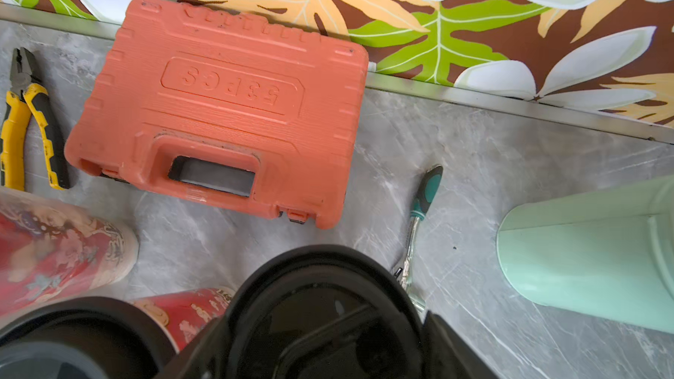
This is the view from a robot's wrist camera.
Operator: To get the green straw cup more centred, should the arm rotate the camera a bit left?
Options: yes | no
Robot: no
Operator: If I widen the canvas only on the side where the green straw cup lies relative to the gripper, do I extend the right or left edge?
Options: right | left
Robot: right
